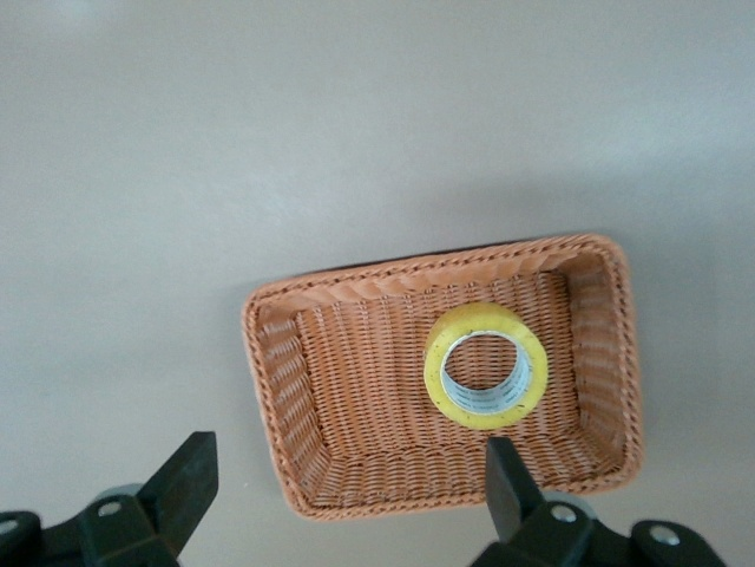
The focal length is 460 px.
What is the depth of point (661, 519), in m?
0.499
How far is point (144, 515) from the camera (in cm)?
10.7
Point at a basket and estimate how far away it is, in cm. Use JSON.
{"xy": [283, 378], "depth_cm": 45.3}
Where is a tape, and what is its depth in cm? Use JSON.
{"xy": [486, 365], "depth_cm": 47.7}
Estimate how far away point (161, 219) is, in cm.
47.0
